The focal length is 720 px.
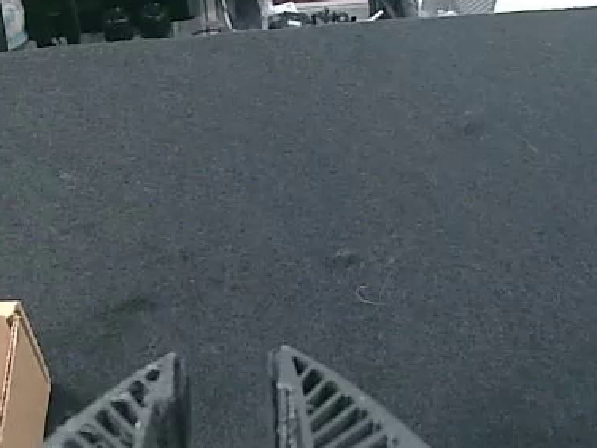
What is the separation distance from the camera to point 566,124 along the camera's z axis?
33.8cm

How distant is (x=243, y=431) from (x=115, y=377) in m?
0.050

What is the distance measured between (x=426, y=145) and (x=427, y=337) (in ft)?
0.328

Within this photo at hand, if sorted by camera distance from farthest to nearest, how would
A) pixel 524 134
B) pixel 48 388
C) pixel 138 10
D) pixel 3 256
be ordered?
pixel 138 10, pixel 524 134, pixel 3 256, pixel 48 388

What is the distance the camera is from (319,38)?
1.240 feet

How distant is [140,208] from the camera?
30.0cm

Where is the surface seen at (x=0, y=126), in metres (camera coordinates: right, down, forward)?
(-0.139, -0.046, 0.330)

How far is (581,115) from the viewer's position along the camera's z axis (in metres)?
0.342

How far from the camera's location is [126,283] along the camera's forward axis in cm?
27.5

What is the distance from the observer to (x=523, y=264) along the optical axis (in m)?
0.287

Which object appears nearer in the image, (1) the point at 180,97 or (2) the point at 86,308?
(2) the point at 86,308

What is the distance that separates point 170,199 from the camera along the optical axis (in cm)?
30.4

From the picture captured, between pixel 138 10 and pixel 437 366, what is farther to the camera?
pixel 138 10

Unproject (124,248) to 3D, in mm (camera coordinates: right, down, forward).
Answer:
(-70, 10, 286)

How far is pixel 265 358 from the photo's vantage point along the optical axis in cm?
25.7

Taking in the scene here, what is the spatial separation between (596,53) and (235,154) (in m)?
0.189

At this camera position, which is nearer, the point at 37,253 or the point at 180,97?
the point at 37,253

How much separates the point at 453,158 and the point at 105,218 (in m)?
0.153

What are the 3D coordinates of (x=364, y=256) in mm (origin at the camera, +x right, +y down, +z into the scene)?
(26, 13, 287)

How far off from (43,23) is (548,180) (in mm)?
959

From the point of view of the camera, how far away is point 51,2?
106.5 centimetres

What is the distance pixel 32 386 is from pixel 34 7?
0.977 meters

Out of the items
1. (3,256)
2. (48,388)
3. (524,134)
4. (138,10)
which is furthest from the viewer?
(138,10)
